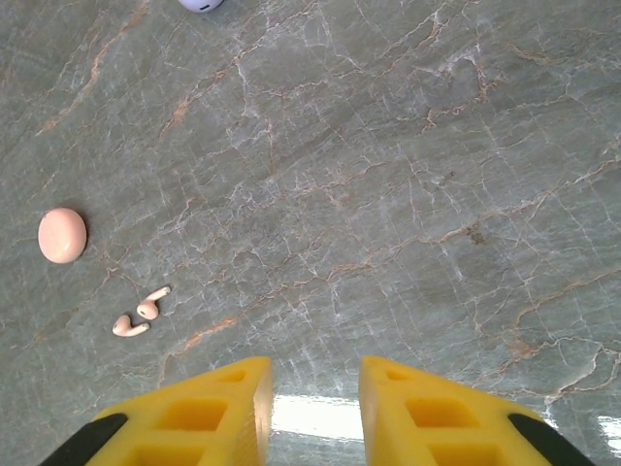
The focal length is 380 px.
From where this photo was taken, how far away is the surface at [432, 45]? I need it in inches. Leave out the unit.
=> 8.7
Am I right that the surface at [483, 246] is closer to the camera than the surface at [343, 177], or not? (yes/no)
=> Yes.
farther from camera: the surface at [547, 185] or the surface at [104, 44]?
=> surface at [104, 44]
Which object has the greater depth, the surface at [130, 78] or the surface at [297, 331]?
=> surface at [130, 78]
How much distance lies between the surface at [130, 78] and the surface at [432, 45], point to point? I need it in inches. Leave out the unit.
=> 9.8
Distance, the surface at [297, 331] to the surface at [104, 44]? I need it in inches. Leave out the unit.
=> 12.0
